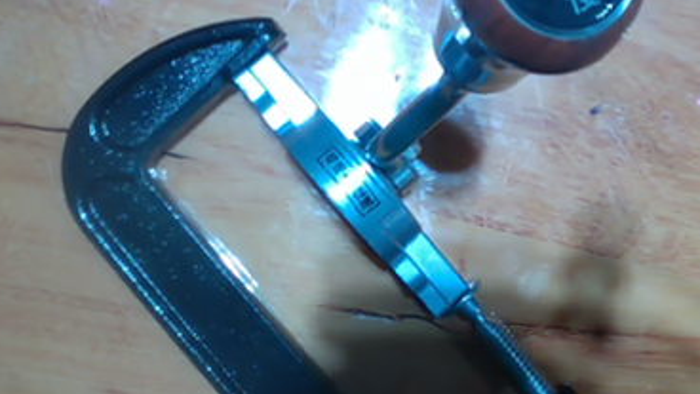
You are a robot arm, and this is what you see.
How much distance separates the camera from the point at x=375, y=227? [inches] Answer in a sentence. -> Looking through the camera, the point at x=375, y=227 is about 14.0 inches away.
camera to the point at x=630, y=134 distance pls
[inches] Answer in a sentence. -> The point at x=630, y=134 appears at a camera distance of 17.0 inches.
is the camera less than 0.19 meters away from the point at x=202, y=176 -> No.
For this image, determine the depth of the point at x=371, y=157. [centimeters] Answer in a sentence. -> In this image, the depth of the point at x=371, y=157 is roughly 34.1 centimeters.
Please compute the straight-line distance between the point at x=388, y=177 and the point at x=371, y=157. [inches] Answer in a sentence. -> The point at x=388, y=177 and the point at x=371, y=157 are 1.2 inches apart.
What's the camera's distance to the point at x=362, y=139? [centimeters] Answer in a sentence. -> The point at x=362, y=139 lies at roughly 37.4 centimeters from the camera.
